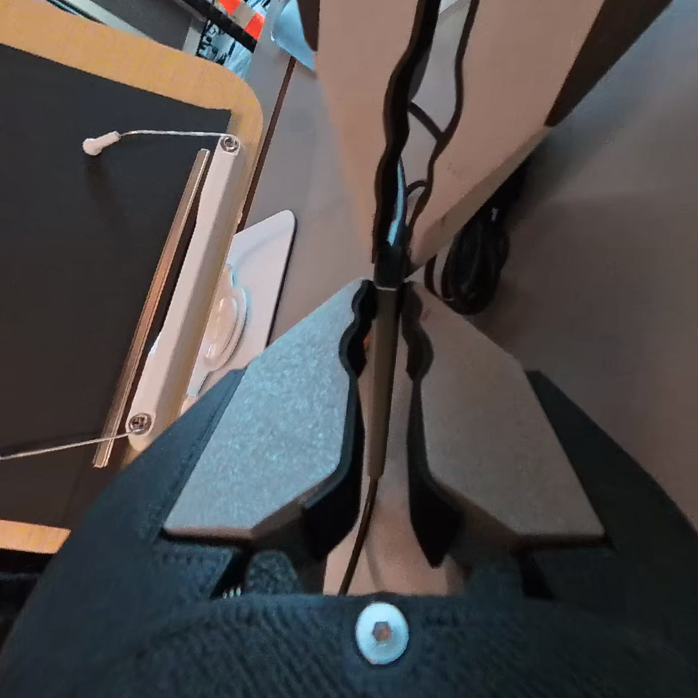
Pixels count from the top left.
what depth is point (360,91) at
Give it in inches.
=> I'd estimate 4.3 inches.
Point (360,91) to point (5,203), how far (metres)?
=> It comes to 0.282 metres.
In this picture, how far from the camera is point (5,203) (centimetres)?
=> 29.1 centimetres.
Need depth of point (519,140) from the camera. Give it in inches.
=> Somewhere near 4.1 inches.
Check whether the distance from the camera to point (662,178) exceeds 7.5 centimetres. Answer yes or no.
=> yes
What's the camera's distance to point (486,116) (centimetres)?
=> Maybe 10.2 centimetres.
